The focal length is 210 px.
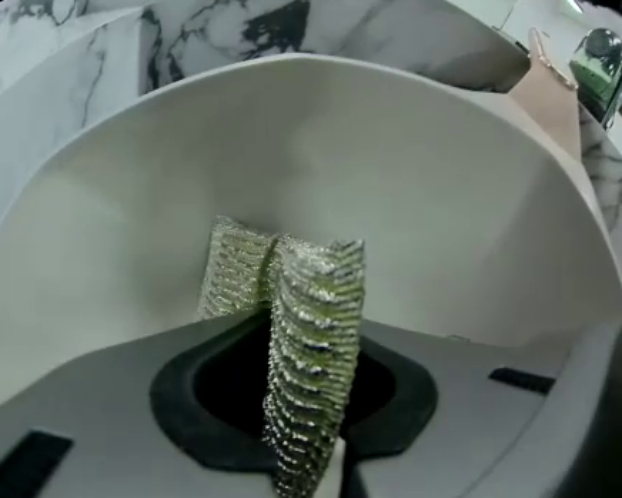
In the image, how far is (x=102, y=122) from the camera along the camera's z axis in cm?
5.2

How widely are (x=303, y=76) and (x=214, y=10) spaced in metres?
0.12

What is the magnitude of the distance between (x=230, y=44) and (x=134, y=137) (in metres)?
0.13

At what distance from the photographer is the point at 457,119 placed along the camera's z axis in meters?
0.07

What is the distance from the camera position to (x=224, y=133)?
8.1 centimetres

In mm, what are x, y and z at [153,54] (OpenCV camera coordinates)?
(-127, -153, 103)

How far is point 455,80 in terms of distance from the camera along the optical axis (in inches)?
5.02

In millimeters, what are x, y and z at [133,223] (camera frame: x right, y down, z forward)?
(-92, -10, 91)

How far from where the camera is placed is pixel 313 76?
0.07 meters

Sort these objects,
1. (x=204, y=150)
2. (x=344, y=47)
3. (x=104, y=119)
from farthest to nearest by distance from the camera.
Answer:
(x=344, y=47), (x=204, y=150), (x=104, y=119)

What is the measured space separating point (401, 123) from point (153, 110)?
0.342 feet

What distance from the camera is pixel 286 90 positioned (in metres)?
0.07

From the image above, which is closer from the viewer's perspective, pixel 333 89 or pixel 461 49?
pixel 333 89

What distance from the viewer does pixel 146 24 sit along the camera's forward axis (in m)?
0.08

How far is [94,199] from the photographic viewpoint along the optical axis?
7.1 centimetres

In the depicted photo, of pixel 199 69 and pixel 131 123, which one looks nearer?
pixel 131 123

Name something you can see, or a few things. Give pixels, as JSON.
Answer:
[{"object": "rigid pan", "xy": [403, 171]}, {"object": "soft mesh scrubber", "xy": [314, 314]}]
